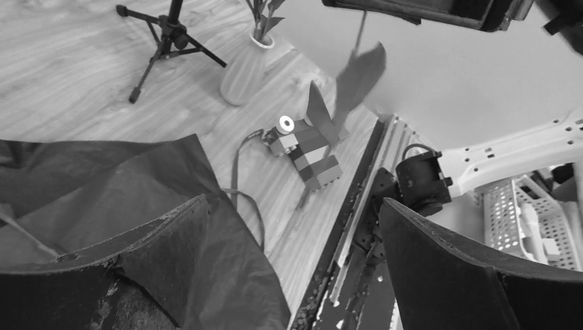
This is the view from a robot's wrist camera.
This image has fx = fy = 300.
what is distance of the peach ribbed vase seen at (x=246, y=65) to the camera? 44.1cm.
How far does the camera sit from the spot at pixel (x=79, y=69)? 40.3cm.
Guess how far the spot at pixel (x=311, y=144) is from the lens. 49.5cm.
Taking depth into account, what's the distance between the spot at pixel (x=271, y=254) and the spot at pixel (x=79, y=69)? 36.7cm.
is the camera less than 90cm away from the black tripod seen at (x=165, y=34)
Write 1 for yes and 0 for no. 1
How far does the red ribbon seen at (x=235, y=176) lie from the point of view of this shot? 44.0cm.
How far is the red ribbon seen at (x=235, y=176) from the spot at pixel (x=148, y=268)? 35.7cm.
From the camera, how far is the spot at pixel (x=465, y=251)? 8.3cm.
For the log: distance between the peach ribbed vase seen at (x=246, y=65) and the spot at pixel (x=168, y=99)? 13.1cm.
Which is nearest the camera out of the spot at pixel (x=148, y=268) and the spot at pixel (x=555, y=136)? The spot at pixel (x=148, y=268).
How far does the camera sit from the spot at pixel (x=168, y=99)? 45.0cm.
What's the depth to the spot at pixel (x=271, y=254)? 40.9cm.
